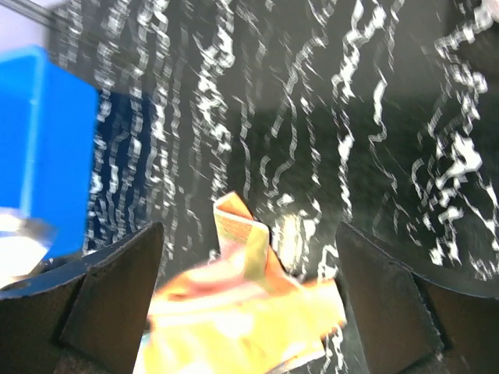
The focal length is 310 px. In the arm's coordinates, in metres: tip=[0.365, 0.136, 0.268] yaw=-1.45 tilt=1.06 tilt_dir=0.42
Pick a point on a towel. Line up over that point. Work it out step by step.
Towel: at (232, 315)
Going straight down, the gripper lands at: (351, 227)
Gap right in the image ≈ -0.118 m
Gap up in the image ≈ -0.098 m
Image right, in the arm's axes = (cos(yaw), sin(yaw)) = (cos(-1.45), sin(-1.45)) = (0.121, -0.993)
Image up, in the arm's axes = (-sin(yaw), cos(yaw)) = (0.993, 0.121)
Move = gap right × image right + gap up × image up = -0.118 × (0.121, -0.993) + (-0.098) × (0.993, 0.121) = (-0.112, 0.105) m
Goal = tip + move = (0.365, 0.136) + (-0.112, 0.105) = (0.253, 0.241) m
Distance to move = √((-0.112)² + 0.105²) = 0.154 m
Lined up before moving (within 0.02 m)? 0.154 ≥ 0.02, so no
